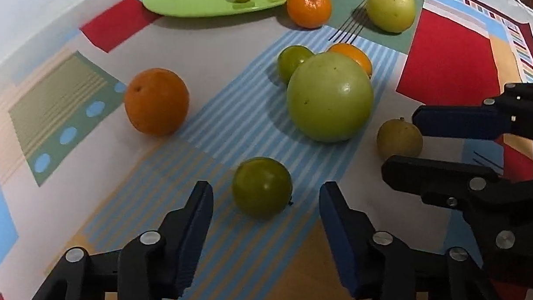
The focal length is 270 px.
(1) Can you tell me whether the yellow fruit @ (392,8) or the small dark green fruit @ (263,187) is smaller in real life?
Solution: small dark green fruit
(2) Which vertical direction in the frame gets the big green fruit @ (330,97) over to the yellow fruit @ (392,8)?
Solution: up
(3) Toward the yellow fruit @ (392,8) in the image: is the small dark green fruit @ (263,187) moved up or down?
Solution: up
